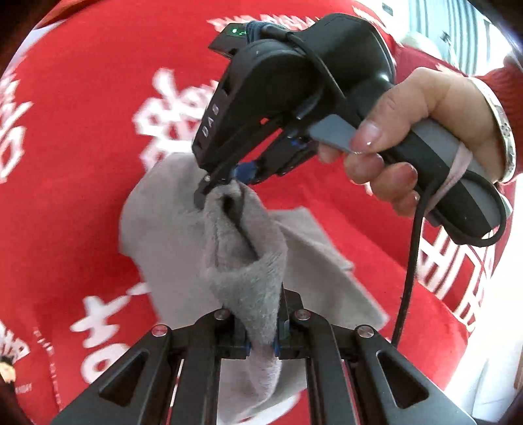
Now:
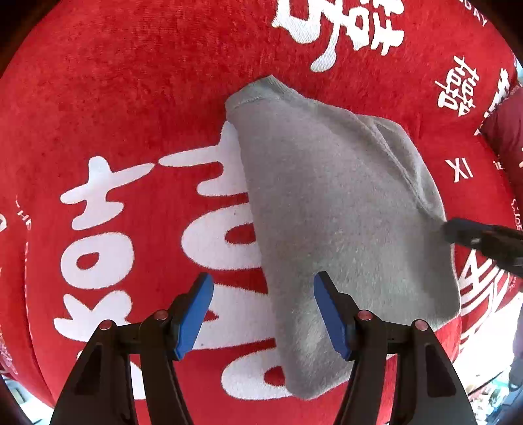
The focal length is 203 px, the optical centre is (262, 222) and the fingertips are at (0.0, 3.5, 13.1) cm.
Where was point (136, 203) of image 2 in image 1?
[124, 323]
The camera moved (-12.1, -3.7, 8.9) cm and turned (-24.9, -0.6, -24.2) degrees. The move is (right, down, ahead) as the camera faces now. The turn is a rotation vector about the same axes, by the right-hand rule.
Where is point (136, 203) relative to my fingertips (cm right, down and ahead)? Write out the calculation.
Same point in image 1: (124, 323)
Lens distortion: too large to triangulate
Depth by eye: about 19.9 cm
Right of the camera: about -14.5 cm
Down from the camera: about -2.2 cm
Offset = (right, down, depth) - fingertips = (-14.5, -2.2, 19.9) - (0.0, 3.5, 13.1) = (-14.5, -5.7, 6.8) cm
Is that point where the fingertips would close? no
